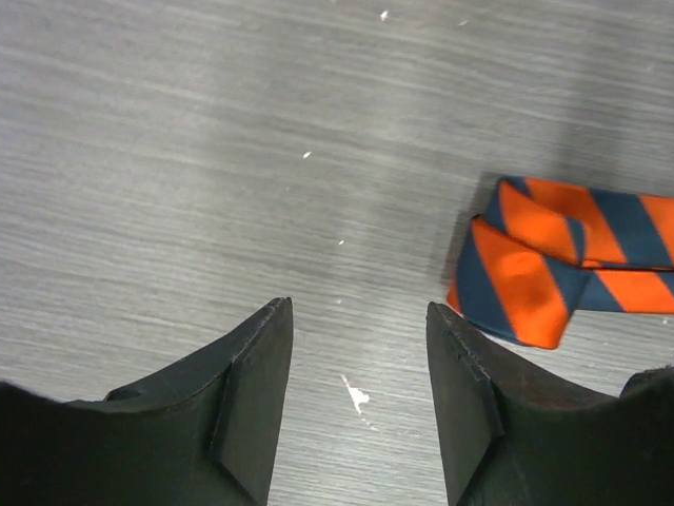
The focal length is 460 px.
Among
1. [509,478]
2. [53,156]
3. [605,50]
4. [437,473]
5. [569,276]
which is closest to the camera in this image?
[509,478]

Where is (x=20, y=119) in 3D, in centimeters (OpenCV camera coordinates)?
(-15.0, -6.3, 22.4)

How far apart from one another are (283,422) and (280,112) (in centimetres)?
16.0

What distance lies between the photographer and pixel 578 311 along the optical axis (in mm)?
228

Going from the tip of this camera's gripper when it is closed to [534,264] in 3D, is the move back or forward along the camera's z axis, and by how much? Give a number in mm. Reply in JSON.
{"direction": "forward", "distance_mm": 39}

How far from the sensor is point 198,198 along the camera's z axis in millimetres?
227

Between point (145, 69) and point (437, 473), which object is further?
point (437, 473)

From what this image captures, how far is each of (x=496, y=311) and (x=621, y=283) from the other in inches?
3.08

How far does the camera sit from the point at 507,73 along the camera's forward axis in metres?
0.210

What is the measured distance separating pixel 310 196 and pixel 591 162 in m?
0.139

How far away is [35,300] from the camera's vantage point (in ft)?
0.786

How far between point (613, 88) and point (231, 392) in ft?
0.729

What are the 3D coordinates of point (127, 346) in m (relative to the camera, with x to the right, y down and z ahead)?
(-0.108, 0.048, 0.242)

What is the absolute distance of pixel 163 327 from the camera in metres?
0.239

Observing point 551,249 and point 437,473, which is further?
point 437,473

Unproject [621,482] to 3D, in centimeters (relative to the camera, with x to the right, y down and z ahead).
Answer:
(2.7, 2.2, 4.1)

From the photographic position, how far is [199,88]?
0.713ft

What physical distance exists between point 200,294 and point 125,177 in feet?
0.220

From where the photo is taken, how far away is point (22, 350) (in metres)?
0.245

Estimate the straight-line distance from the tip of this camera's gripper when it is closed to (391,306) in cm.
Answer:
8.6

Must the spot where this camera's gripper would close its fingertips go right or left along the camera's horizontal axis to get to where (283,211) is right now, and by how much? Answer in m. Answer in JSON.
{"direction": "left", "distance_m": 0.033}

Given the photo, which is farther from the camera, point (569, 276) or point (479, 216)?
point (479, 216)

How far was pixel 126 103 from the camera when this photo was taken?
22.0 cm

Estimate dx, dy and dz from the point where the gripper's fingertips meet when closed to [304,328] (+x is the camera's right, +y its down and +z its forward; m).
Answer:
(-0.023, 0.020, 0.087)

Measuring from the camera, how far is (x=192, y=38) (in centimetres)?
21.4

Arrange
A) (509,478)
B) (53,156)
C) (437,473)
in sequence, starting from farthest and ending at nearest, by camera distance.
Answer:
(437,473)
(53,156)
(509,478)

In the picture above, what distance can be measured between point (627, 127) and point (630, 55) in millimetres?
33
